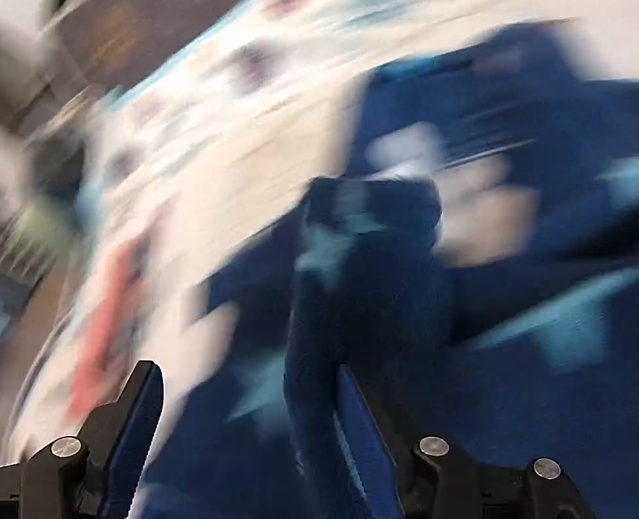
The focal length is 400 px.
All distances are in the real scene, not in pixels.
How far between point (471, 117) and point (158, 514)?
0.306m

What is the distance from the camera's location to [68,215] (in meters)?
1.053

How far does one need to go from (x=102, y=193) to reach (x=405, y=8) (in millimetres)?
904

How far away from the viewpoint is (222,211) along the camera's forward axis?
387mm

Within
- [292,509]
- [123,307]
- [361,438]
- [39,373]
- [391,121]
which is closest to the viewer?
[361,438]

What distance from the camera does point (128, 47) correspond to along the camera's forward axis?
3.185 ft

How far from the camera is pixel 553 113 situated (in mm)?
154

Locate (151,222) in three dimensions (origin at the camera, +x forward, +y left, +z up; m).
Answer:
(0.622, 0.274, 0.061)

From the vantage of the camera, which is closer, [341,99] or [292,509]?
[292,509]

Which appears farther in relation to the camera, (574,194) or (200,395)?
(200,395)

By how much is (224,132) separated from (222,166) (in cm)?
26.9

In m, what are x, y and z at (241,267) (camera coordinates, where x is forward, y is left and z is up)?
(0.273, 0.053, -0.005)

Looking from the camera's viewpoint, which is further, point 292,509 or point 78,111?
point 78,111

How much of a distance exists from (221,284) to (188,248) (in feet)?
0.477

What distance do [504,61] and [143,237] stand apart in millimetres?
603

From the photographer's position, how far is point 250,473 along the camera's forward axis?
188mm

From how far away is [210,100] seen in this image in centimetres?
74.1

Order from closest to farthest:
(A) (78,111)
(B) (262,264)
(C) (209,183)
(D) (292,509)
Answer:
1. (D) (292,509)
2. (B) (262,264)
3. (C) (209,183)
4. (A) (78,111)

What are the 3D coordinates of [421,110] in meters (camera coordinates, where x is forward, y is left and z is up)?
(0.234, -0.066, 0.091)

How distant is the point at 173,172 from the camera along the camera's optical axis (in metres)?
0.713

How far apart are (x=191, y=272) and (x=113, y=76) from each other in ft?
3.301

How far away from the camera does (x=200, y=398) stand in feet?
0.782

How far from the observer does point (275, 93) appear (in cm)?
62.1
